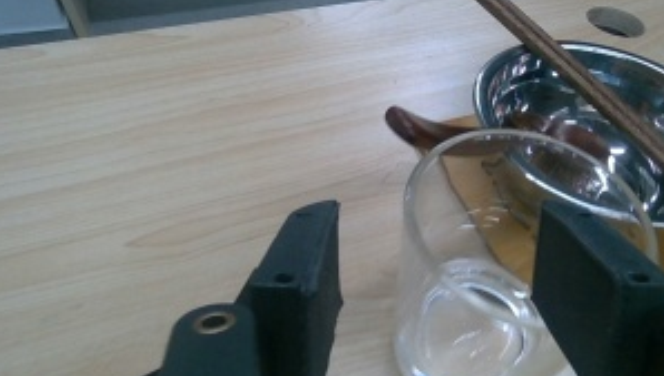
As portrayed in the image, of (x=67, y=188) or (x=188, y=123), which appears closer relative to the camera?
(x=67, y=188)

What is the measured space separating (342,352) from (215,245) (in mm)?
78

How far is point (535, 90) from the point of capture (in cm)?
25.0

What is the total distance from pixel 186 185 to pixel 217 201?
19 millimetres

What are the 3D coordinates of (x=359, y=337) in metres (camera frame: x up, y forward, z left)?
(-0.062, 0.197, -0.012)

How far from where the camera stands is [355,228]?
0.772 ft

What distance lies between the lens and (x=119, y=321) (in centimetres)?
20.3

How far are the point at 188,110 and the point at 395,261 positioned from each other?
0.15 metres

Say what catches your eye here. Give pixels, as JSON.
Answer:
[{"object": "clear glass", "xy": [482, 279]}]

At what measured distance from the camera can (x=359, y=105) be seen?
301 mm

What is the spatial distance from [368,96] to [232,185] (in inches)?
4.19

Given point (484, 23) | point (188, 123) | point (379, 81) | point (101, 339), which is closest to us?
point (101, 339)

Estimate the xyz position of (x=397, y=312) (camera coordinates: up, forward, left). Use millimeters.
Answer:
(-52, 196, -27)

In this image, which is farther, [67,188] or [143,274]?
[67,188]

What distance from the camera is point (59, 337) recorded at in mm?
198

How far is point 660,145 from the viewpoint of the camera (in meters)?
0.19

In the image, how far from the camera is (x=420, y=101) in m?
0.30

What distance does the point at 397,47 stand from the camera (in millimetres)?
346
